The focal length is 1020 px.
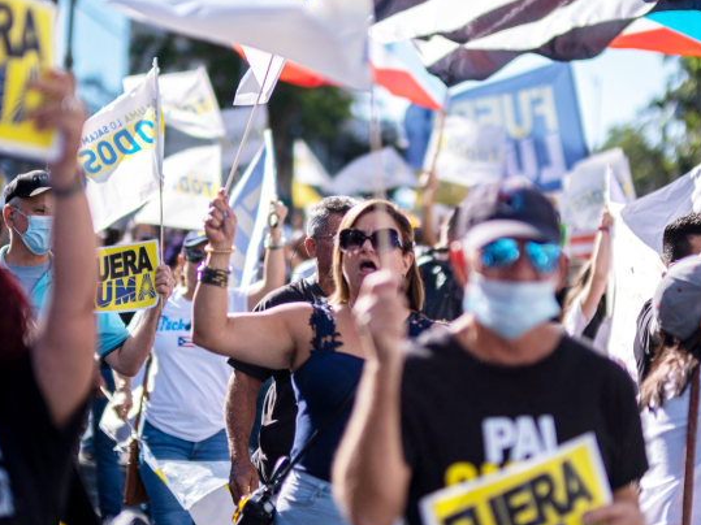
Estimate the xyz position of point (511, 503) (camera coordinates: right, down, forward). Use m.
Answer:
(0.38, 0.57, 2.41)

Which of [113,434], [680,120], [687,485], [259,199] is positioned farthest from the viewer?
[680,120]

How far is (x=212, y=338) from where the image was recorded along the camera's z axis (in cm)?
354

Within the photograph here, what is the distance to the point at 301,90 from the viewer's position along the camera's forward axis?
3823cm

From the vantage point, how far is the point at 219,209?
356 cm

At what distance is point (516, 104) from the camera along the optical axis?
13036 mm

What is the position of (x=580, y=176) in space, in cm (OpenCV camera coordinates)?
(278, -104, 1234)

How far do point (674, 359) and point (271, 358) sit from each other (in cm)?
138

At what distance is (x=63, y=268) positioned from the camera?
7.90 ft

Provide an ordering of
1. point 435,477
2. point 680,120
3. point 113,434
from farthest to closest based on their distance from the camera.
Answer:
point 680,120
point 113,434
point 435,477

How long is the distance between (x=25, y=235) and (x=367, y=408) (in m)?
2.85

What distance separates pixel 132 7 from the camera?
283cm

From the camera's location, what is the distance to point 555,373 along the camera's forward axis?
8.20ft

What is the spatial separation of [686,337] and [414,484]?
135 cm

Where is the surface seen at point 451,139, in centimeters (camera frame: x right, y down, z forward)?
(134, -162, 1343)

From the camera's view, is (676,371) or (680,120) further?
(680,120)

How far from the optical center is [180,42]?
39.7 m

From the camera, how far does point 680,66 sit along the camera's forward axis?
24010 millimetres

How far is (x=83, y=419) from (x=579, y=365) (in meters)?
1.24

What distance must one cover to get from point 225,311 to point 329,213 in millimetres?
1354

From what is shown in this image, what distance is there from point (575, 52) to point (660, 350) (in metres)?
2.71

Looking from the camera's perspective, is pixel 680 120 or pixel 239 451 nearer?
pixel 239 451

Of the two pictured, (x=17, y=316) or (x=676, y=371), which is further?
(x=676, y=371)
